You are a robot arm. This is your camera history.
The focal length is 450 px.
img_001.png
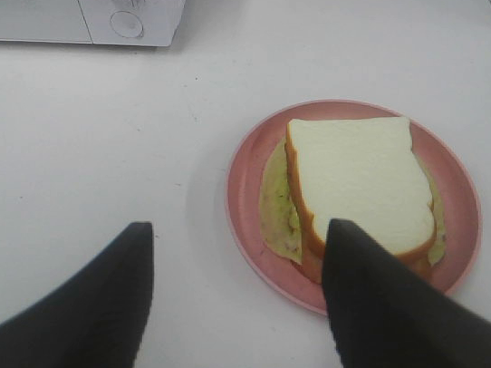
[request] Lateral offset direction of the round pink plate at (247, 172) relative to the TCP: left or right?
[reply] right
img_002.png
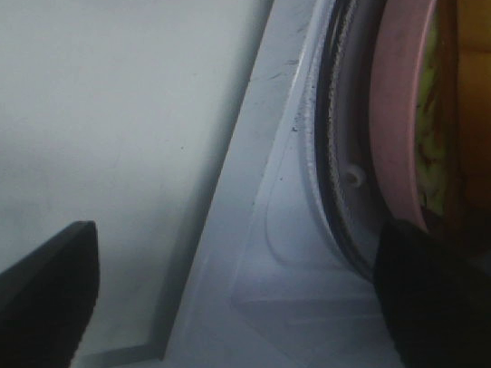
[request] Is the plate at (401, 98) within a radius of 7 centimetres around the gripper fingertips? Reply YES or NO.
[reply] NO.
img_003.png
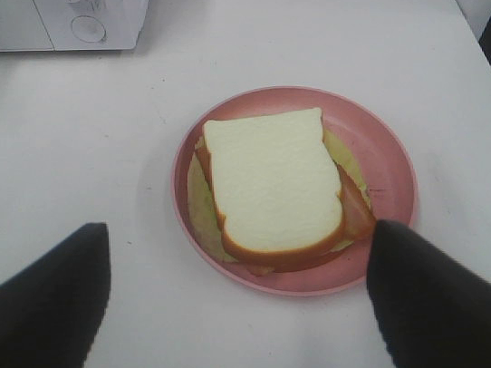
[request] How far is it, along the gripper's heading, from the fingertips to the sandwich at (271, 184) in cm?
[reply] 21
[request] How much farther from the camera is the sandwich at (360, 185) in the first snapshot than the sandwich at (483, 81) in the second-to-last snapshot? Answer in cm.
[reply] 15
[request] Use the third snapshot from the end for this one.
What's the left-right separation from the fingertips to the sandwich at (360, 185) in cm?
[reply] 10 right
